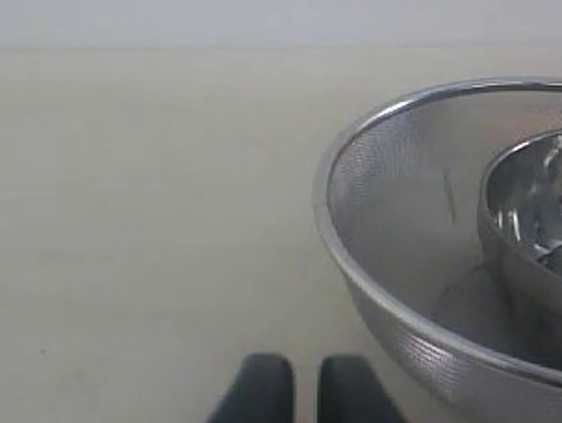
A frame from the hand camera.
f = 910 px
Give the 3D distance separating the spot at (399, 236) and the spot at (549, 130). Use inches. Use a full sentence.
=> A string stretched from the spot at (399, 236) to the spot at (549, 130) would measure 3.7 inches.
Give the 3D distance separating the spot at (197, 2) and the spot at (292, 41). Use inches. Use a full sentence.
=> A string stretched from the spot at (197, 2) to the spot at (292, 41) would measure 2.9 inches.
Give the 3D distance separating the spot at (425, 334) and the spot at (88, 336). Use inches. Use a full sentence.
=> A string stretched from the spot at (425, 334) to the spot at (88, 336) would measure 7.0 inches.
